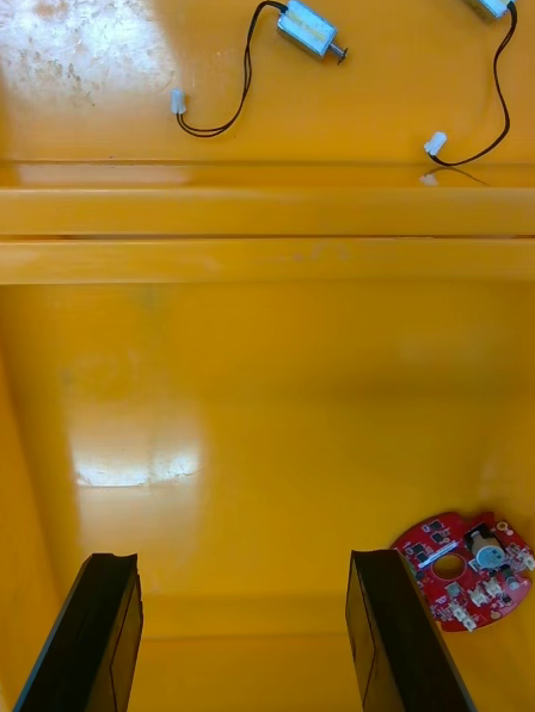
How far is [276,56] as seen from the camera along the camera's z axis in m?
0.184

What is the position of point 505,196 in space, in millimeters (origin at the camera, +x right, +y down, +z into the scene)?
(76, -51, 150)

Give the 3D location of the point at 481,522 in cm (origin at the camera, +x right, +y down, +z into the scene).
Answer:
(12.9, 10.1, 28.8)

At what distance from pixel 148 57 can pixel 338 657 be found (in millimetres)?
361

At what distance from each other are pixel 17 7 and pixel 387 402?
239 millimetres

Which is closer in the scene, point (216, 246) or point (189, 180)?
point (216, 246)

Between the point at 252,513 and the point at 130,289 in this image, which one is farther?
the point at 252,513

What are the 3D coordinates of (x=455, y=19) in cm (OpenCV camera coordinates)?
(7.4, -13.3, 18.4)

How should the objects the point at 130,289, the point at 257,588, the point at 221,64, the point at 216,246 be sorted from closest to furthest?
the point at 216,246
the point at 221,64
the point at 130,289
the point at 257,588

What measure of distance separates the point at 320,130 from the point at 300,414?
0.139 metres

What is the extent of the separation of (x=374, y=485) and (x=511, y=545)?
9.5 cm

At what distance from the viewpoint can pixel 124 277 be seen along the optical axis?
0.505 ft

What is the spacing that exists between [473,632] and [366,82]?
0.349 meters

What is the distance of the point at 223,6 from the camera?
6.94 inches

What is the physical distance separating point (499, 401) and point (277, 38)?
20.7 cm

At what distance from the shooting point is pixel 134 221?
14.6 cm

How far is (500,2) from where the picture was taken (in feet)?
0.571

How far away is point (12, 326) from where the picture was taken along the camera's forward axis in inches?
8.80

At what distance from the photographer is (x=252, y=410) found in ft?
0.822

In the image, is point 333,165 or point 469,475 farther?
point 469,475

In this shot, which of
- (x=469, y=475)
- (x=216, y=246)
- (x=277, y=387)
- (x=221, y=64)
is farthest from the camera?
(x=469, y=475)

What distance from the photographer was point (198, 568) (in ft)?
0.972

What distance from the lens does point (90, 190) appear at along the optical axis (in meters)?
0.141
